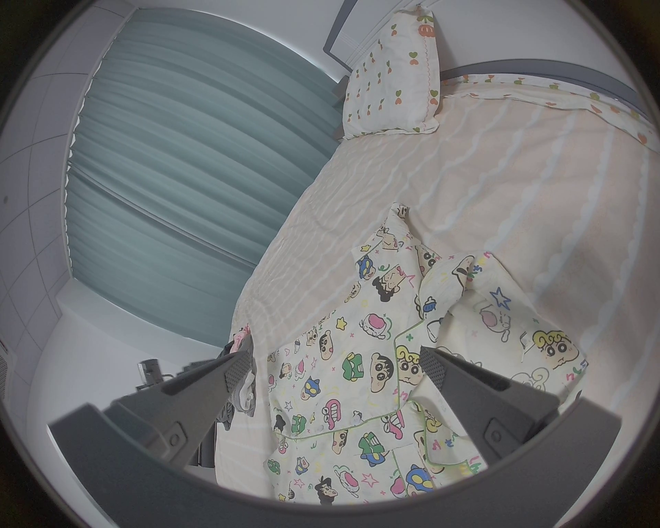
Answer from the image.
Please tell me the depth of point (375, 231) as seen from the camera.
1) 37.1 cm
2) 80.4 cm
1
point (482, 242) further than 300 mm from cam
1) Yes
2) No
2
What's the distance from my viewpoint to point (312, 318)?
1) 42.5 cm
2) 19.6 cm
1
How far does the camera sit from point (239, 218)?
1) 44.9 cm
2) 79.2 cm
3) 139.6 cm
3
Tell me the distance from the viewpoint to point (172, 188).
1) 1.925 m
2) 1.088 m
2
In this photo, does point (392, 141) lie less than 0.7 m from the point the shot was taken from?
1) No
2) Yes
2
